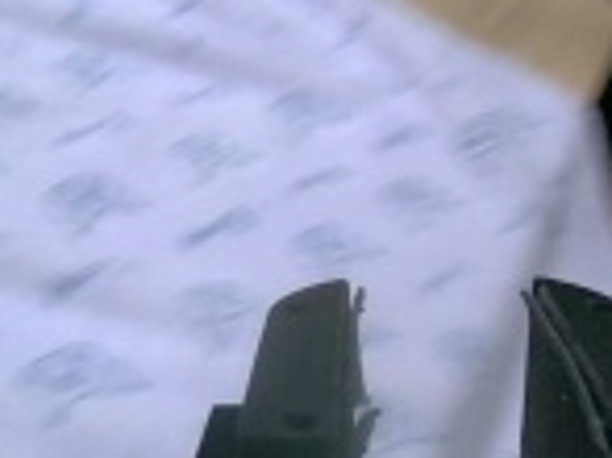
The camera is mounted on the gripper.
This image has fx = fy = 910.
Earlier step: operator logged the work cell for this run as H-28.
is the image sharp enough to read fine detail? No, it's blurry and low-res, so fine detail is lost.
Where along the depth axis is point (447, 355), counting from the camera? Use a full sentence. Point (447, 355) is at a depth of 28.9 centimeters.
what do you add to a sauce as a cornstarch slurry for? To thicken it
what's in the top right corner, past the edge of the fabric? A tan, wood-like surface
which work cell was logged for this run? The run was logged under work cell H-28.
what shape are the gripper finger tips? They taper toward the top, and the left one has a rounded outer corner.
